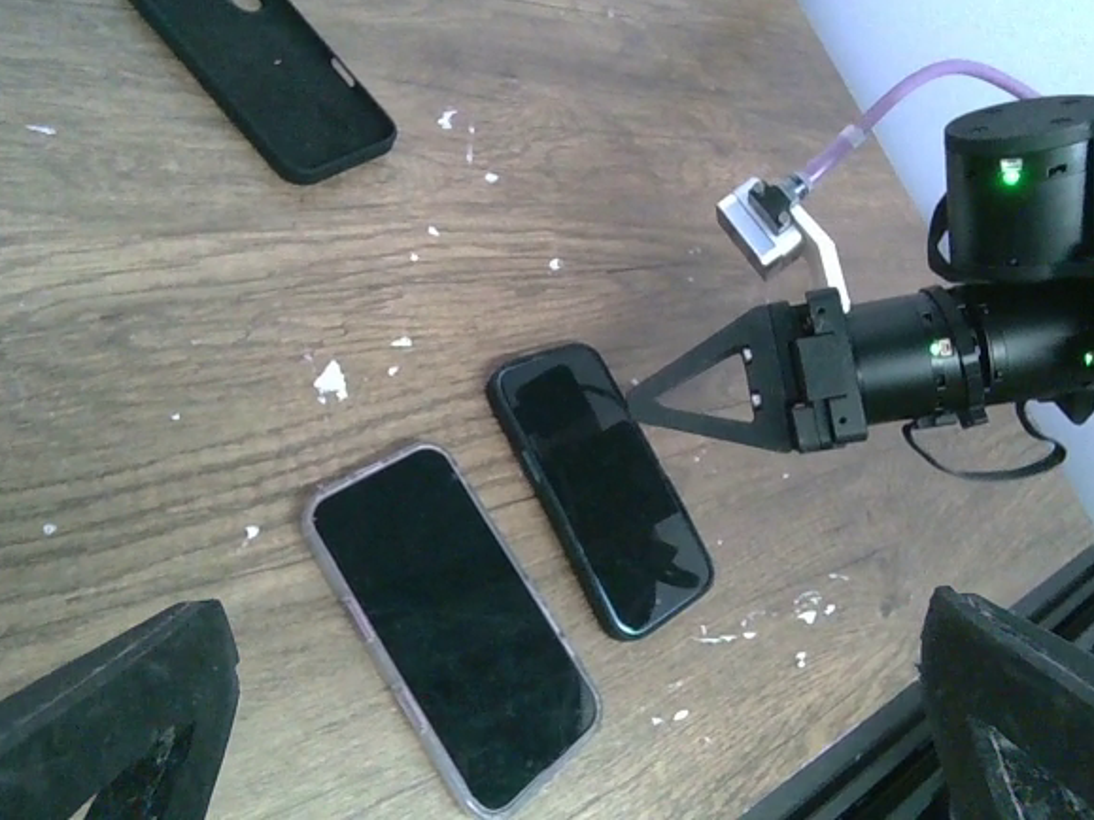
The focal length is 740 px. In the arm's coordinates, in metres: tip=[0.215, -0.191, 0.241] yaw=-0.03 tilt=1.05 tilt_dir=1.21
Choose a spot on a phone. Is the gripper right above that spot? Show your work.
Phone: pixel (492, 686)
Where the gripper would land: (263, 747)
Offset right in the image ≈ 0.085 m
Offset up in the image ≈ 0.025 m
Image right, in the arm's axes = (cos(yaw), sin(yaw)) = (cos(-0.03), sin(-0.03)) = (1.000, -0.030)
Image up, in the arm's axes = (-sin(yaw), cos(yaw)) = (0.030, 1.000)
Move = offset right × image right + offset up × image up = 0.085 × (1.000, -0.030) + 0.025 × (0.030, 1.000) = (0.086, 0.022) m
New position = tip + move = (0.215, -0.191) + (0.086, 0.022) = (0.301, -0.169) m
Length of the move = √(0.086² + 0.022²) = 0.089 m
Lined up (within 0.02 m)? 0.089 ≥ 0.02, so no
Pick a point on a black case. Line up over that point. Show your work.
Black case: pixel (259, 63)
Where the gripper would land: (263, 747)
Offset right in the image ≈ -0.069 m
Offset up in the image ≈ 0.326 m
Image right, in the arm's axes = (cos(yaw), sin(yaw)) = (cos(-0.03), sin(-0.03)) = (1.000, -0.030)
Image up, in the arm's axes = (-sin(yaw), cos(yaw)) = (0.030, 1.000)
Move = offset right × image right + offset up × image up = -0.069 × (1.000, -0.030) + 0.326 × (0.030, 1.000) = (-0.059, 0.328) m
New position = tip + move = (0.215, -0.191) + (-0.059, 0.328) = (0.156, 0.137) m
Length of the move = √((-0.059)² + 0.328²) = 0.333 m
Lined up already (within 0.02 m)? 0.333 ≥ 0.02, so no
